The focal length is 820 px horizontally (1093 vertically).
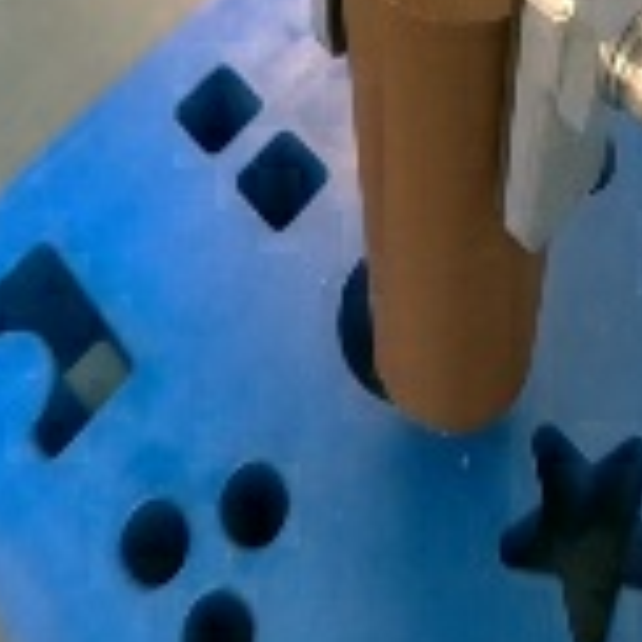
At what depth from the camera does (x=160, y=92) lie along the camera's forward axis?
28.0 centimetres

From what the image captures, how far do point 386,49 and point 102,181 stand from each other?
0.556 feet

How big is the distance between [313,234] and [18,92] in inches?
6.78

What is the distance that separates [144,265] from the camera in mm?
254

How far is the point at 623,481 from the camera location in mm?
227

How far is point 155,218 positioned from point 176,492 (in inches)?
2.71

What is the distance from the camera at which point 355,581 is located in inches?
8.26

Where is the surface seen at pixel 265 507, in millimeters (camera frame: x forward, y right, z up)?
(237, -15, -39)

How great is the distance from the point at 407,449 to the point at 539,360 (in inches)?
1.63

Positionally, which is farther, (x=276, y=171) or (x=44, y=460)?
(x=276, y=171)

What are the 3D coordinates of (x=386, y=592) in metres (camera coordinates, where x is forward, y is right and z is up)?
(0.208, 0.017, -0.051)

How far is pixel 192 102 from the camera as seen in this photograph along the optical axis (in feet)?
0.920

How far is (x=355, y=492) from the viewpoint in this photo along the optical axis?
0.219 m

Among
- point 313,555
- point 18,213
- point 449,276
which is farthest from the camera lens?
point 18,213

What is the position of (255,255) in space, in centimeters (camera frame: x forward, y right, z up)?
(25.0, -1.9, 1.5)

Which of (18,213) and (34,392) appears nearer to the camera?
(34,392)

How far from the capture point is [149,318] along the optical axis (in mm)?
247

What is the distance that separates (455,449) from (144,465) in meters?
0.084

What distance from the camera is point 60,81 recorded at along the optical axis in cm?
35.5

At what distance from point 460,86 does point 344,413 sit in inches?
4.66

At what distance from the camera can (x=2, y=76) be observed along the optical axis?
361 millimetres

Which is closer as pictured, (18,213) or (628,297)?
(628,297)

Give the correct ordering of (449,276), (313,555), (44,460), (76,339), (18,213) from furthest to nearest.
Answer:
1. (76,339)
2. (18,213)
3. (44,460)
4. (313,555)
5. (449,276)
